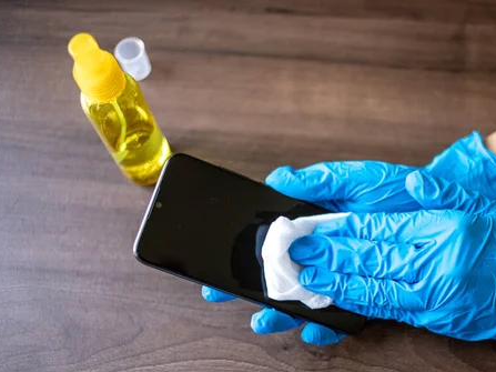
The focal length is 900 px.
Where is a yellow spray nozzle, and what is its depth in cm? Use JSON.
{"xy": [95, 69], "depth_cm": 53.2}
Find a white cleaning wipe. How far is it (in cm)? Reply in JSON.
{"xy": [285, 265], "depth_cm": 55.7}
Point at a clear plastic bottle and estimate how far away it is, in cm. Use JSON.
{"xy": [118, 112], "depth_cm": 57.9}
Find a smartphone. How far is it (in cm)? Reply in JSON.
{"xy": [222, 234], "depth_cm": 55.5}
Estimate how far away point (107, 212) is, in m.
0.608
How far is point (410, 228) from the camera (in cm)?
57.9
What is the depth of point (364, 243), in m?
0.574
